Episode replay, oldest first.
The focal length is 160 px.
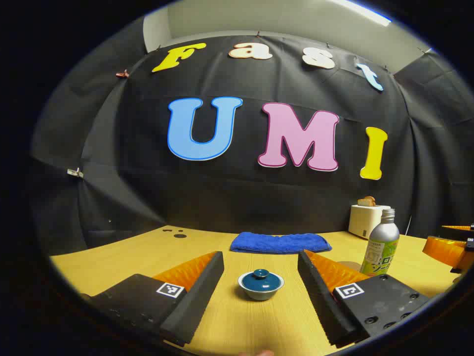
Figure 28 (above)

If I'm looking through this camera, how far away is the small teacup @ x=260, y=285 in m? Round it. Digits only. 0.20
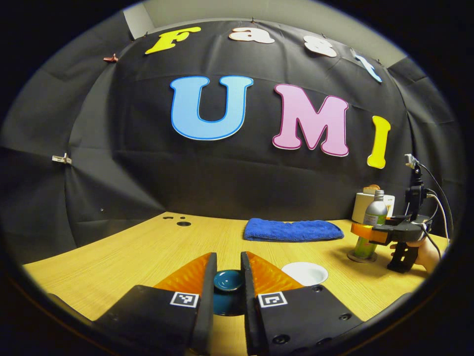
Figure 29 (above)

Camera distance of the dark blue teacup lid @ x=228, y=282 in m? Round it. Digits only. 0.10
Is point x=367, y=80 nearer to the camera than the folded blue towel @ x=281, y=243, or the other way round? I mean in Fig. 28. folded blue towel @ x=281, y=243
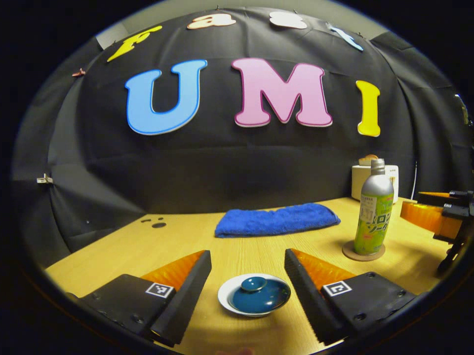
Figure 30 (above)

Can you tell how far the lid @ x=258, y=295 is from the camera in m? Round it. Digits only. 0.10
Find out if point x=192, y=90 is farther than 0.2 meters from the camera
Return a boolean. True
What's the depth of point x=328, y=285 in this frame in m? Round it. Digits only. 0.06
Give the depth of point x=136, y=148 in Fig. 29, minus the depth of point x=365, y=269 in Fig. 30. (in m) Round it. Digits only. 0.41
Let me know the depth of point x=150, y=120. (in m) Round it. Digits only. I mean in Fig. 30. 0.46
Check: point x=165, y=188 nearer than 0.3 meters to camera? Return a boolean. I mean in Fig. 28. False
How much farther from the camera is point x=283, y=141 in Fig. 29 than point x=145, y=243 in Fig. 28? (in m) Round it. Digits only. 0.16
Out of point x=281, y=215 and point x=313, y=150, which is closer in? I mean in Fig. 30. point x=281, y=215
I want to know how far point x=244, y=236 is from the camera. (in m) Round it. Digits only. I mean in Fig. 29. 0.48
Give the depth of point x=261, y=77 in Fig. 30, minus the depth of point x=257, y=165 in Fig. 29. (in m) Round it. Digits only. -0.16
